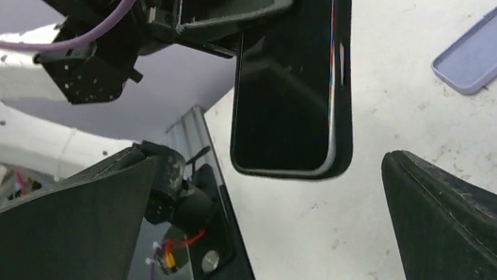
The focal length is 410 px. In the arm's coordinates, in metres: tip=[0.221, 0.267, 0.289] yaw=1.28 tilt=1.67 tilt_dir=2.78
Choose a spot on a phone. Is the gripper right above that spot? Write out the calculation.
Phone: at (292, 110)
Spot straight below the gripper: below the picture
Gap right in the picture: about -0.006 m
Gap up in the picture: about 0.051 m
Picture right, in the arm's axes = (cos(yaw), sin(yaw)) = (cos(1.28), sin(1.28)) = (0.287, 0.958)
Picture up, in the arm's axes = (-sin(yaw), cos(yaw)) = (-0.958, 0.287)
Move = gap right * picture right + gap up * picture up = -0.006 * (0.287, 0.958) + 0.051 * (-0.958, 0.287) = (-0.051, 0.009) m
Target = tip + move = (0.221, 0.267) + (-0.051, 0.009) = (0.170, 0.276) m
Length of the move = sqrt((-0.051)^2 + 0.009^2) = 0.052 m
Lined up (within 0.02 m)? 0.052 >= 0.02, so no
